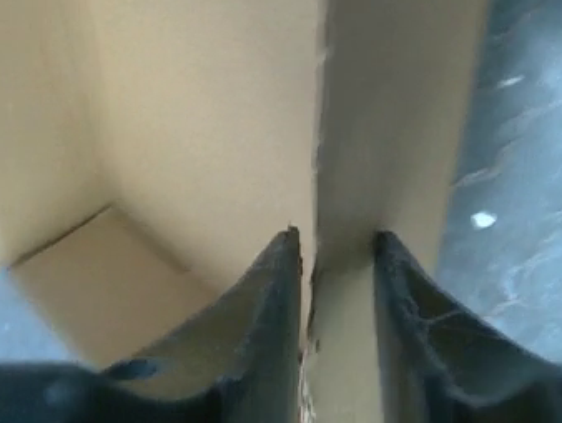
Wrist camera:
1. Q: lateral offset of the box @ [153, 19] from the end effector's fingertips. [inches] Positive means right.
-2.9
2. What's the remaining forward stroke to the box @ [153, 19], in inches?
5.1
